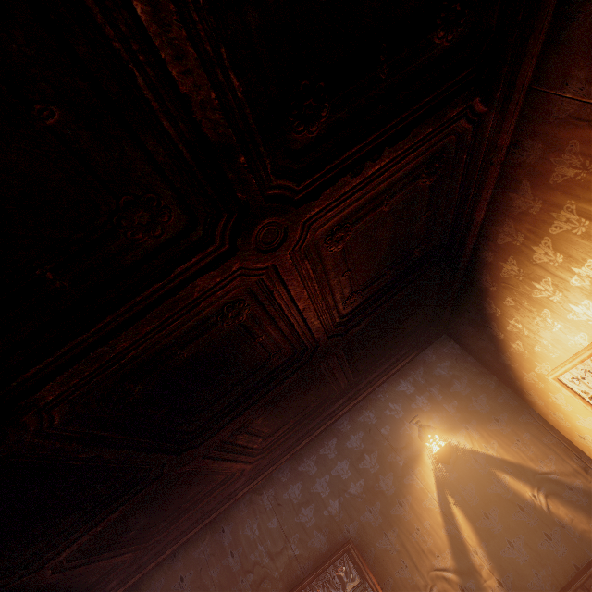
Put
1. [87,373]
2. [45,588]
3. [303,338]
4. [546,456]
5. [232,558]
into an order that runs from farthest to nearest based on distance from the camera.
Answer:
[232,558] → [546,456] → [45,588] → [303,338] → [87,373]

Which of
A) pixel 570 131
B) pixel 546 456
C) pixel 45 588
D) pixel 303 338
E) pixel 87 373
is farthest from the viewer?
pixel 546 456

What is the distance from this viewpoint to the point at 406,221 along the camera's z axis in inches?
98.0

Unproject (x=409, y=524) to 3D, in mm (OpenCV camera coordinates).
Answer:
(1513, 3056, 3951)

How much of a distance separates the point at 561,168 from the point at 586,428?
3.29 metres

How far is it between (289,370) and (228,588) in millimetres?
3558

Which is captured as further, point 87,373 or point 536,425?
point 536,425

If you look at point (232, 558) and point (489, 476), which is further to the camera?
point (232, 558)

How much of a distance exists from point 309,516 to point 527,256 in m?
4.35

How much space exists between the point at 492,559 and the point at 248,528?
3.21 m

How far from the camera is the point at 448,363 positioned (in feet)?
15.9

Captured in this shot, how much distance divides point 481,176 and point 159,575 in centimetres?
661

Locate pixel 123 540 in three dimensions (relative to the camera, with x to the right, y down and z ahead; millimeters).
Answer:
(-2107, 2988, 3615)

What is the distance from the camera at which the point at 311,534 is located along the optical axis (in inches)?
165

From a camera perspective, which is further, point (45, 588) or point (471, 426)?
point (471, 426)

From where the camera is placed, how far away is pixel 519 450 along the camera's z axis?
13.3ft

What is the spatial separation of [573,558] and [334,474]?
2.84 meters

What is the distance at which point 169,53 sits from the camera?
1.00 m

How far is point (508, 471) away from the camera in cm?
396

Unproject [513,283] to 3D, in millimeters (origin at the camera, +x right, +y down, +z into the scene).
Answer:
(2254, -129, 3062)

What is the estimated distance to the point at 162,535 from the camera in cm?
432

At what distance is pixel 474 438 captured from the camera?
13.9ft

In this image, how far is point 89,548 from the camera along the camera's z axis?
3.22 meters
